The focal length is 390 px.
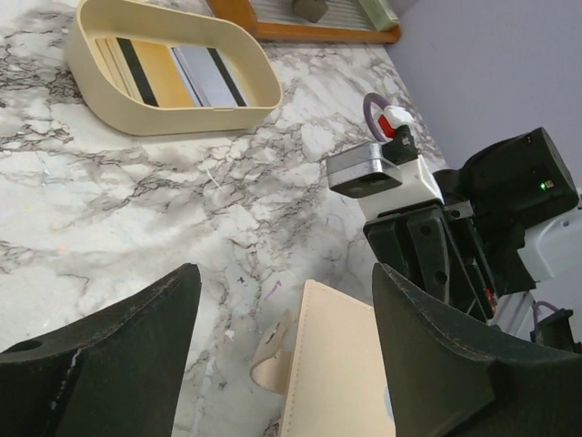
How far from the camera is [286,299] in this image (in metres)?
0.353

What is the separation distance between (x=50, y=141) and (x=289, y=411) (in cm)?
23.6

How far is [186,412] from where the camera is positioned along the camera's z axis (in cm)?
25.7

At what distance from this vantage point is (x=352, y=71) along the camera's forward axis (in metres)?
0.652

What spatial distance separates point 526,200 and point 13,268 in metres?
0.352

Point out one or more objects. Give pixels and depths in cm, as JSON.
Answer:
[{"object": "holder", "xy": [342, 365], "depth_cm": 19.4}, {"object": "tray", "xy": [86, 54], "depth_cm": 27.2}]

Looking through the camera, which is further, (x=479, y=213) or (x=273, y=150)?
(x=273, y=150)

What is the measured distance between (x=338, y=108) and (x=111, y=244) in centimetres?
39.4

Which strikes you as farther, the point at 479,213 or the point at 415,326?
the point at 479,213

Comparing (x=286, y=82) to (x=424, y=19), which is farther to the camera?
(x=424, y=19)

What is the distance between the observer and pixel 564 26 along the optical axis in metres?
0.644

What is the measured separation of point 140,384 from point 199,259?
0.727ft

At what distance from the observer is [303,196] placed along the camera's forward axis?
43.0cm

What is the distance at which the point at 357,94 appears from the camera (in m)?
0.631

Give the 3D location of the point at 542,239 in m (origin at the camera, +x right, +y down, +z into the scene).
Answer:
(0.212, 0.018, 0.322)

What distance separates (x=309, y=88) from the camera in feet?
1.758

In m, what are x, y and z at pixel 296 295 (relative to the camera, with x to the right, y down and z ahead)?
(0.005, 0.071, 0.363)

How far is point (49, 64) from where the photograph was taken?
29.5 centimetres
